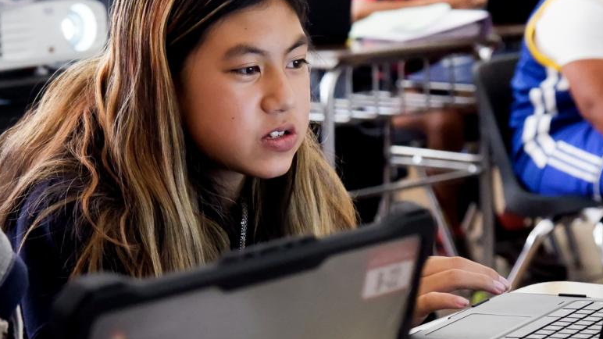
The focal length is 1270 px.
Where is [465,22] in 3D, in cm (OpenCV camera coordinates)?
(46, -42, 357)

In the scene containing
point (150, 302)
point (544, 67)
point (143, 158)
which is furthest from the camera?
point (544, 67)

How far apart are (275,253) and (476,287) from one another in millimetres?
669

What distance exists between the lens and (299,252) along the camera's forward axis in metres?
0.68

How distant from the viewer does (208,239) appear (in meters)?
1.41

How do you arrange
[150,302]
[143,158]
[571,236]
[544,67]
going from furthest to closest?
[571,236]
[544,67]
[143,158]
[150,302]

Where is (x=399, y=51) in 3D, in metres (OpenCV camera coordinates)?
(0.26, -0.31, 3.30)

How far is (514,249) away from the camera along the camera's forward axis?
400 centimetres

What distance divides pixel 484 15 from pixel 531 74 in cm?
66

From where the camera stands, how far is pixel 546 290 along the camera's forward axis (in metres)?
1.48

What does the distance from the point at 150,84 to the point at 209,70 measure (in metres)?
0.07

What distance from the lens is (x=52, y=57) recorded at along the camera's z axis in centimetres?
278

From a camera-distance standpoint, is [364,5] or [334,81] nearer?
[334,81]

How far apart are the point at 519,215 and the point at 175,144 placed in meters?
1.69

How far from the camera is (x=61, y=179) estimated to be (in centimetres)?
134

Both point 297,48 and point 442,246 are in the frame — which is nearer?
point 297,48

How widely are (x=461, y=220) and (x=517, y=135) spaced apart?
4.11 ft

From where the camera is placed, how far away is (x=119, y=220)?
1308mm

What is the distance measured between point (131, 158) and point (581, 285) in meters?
0.55

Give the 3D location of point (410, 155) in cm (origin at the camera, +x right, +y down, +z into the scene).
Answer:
(33, -4, 382)

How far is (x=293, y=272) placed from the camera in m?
0.69

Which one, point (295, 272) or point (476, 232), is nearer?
point (295, 272)

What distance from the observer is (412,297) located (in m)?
0.78
